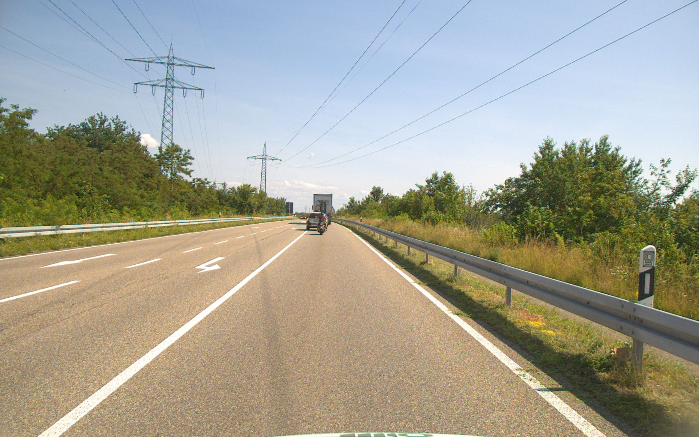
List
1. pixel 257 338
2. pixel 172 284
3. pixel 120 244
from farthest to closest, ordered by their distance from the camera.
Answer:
1. pixel 120 244
2. pixel 172 284
3. pixel 257 338

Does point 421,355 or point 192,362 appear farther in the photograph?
point 421,355

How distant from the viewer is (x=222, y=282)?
12.7 metres

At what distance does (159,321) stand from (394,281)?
648 centimetres

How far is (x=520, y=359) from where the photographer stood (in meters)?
6.28

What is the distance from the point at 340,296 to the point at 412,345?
13.5ft

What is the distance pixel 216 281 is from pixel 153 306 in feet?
11.3

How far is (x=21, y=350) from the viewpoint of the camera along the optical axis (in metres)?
6.36

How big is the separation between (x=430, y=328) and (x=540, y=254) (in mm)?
10349

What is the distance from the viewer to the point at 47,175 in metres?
39.5

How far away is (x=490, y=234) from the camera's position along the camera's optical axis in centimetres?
2599

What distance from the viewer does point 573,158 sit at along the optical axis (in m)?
41.0

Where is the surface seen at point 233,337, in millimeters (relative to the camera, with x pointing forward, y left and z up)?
(7287, 1515, -1447)

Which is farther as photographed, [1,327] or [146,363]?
[1,327]

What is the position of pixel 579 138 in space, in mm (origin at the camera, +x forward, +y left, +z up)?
(46301, -17679, 5753)

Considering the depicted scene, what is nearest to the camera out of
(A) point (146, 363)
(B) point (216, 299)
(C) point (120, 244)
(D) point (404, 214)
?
(A) point (146, 363)

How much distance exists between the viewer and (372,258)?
65.2ft

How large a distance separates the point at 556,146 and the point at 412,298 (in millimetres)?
35081

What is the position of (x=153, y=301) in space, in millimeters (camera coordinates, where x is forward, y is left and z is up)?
(9865, 3378, -1386)

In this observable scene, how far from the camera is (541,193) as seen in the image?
134 ft

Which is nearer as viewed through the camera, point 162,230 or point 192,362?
point 192,362

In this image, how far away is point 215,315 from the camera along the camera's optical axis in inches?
342

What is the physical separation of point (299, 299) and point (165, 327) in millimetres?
3139
